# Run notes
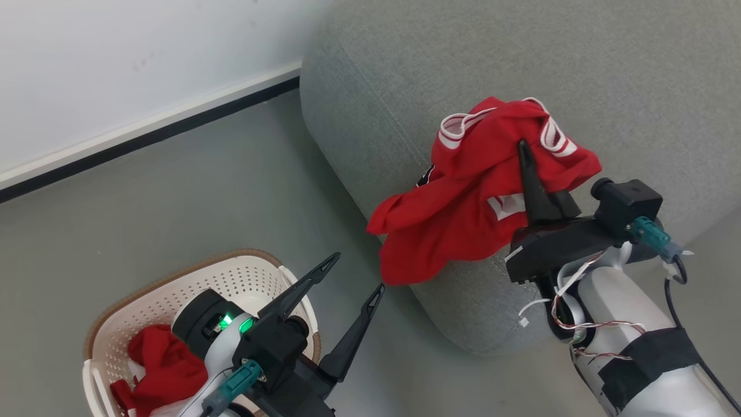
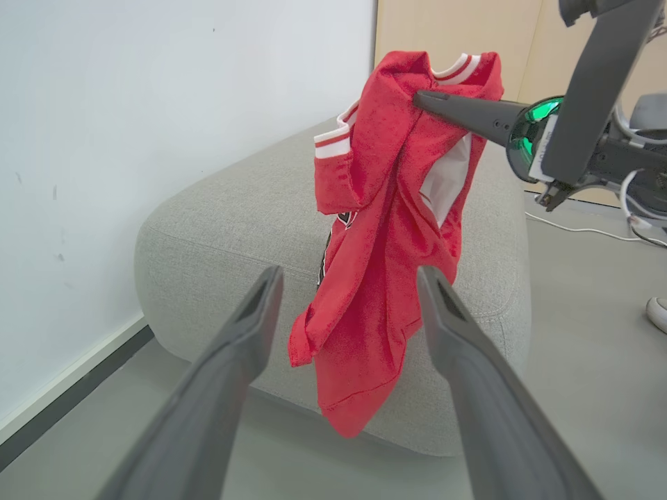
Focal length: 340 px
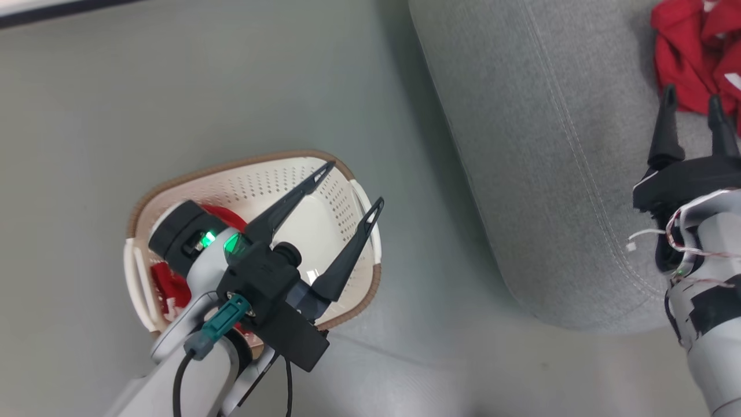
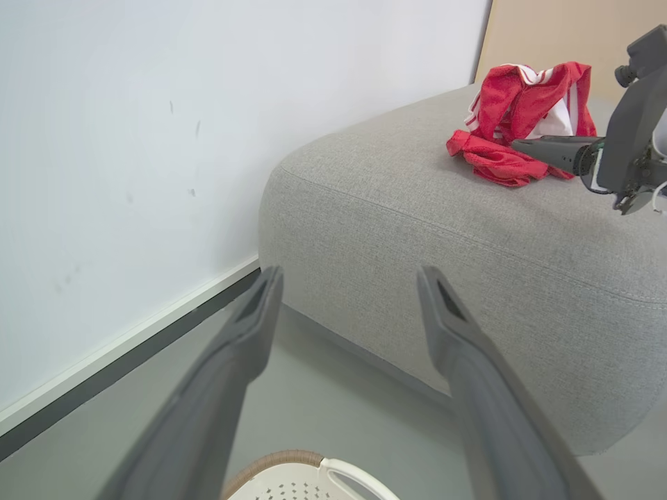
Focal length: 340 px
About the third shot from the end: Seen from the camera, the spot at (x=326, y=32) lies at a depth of 105.7 cm.
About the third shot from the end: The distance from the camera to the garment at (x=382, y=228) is 27.2 cm.
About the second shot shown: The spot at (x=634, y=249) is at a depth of 102.5 cm.
